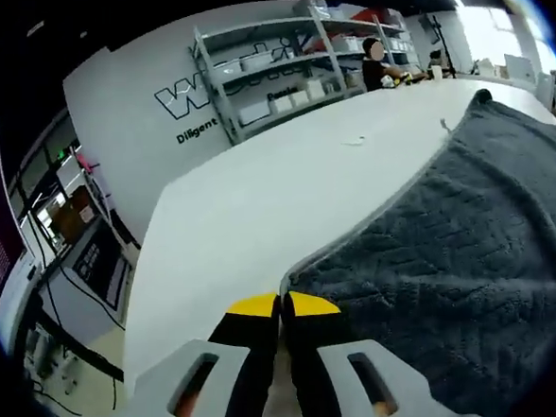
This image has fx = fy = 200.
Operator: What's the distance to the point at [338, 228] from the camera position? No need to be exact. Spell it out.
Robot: One hundred eighty-eight millimetres
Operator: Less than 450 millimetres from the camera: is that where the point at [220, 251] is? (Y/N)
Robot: Y
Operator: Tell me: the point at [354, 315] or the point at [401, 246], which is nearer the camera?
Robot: The point at [354, 315]
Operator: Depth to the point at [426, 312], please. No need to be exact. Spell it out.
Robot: Sixty-nine millimetres
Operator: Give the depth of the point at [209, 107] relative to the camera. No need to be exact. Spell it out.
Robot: Two thousand one hundred ten millimetres
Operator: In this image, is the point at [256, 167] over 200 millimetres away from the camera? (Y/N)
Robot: Y
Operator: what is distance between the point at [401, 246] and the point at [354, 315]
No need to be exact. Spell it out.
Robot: Fifty-seven millimetres
